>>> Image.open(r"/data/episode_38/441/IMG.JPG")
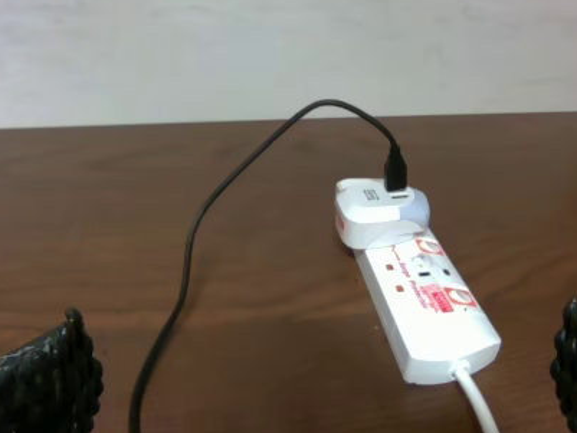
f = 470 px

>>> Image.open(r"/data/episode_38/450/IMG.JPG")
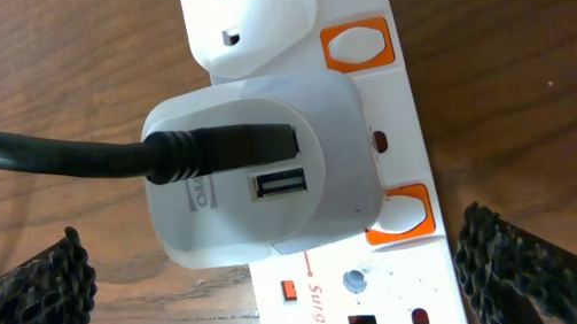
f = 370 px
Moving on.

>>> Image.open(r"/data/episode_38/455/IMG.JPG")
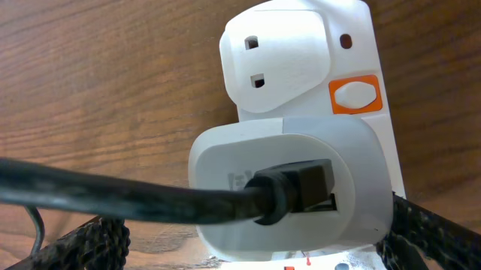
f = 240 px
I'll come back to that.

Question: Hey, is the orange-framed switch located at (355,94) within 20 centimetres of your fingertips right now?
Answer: Yes

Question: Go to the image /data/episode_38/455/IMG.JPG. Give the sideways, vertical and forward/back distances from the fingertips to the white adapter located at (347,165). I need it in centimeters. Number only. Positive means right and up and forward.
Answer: (3.2, 3.4, -1.1)

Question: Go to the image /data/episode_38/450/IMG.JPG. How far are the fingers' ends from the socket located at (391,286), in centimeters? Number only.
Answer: 4.7

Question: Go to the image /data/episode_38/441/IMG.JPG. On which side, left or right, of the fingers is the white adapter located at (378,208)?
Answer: right

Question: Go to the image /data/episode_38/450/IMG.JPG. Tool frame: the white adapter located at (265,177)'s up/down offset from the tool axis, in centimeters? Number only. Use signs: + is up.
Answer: 2.1

